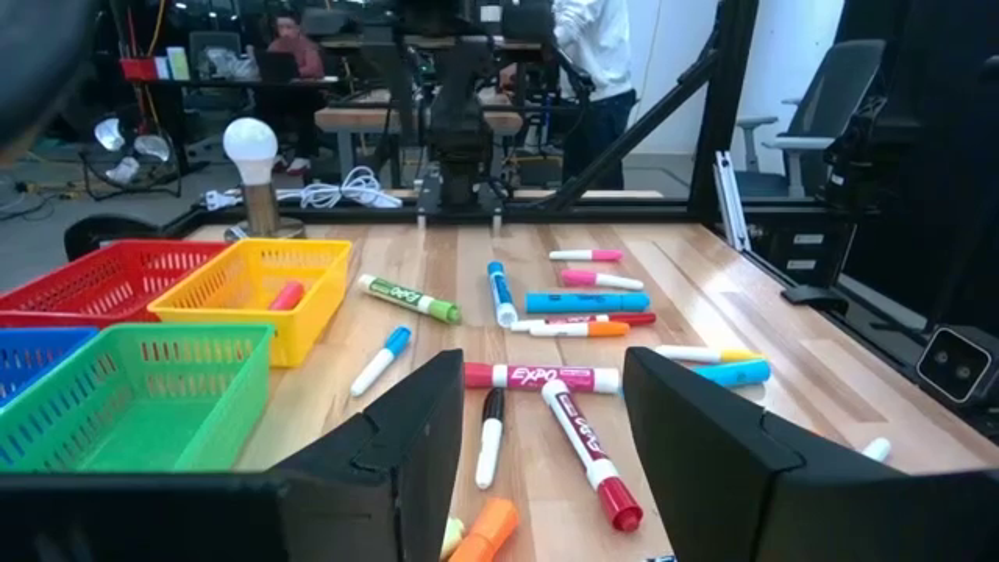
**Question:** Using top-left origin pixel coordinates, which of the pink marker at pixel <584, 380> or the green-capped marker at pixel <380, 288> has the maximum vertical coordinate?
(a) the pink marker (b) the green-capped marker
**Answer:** a

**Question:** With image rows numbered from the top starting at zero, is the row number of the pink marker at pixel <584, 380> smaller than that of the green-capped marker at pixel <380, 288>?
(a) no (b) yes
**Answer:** a

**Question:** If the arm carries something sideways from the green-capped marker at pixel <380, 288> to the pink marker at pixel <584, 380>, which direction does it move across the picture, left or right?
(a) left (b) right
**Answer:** b

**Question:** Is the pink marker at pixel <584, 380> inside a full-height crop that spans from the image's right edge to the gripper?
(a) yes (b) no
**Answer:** a

